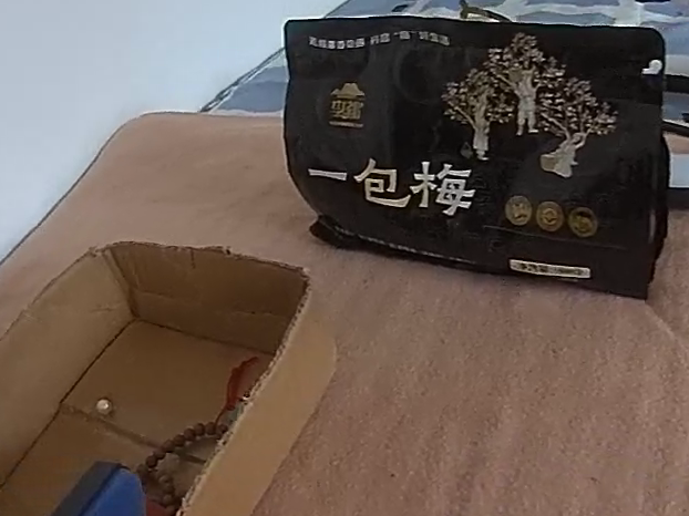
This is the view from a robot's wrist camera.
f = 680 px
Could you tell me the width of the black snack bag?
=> Around 14.4 centimeters, I'd say.
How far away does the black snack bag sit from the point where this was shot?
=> The camera is 38.0 centimeters from the black snack bag.
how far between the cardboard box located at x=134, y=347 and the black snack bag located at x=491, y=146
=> approx 24.9 centimeters
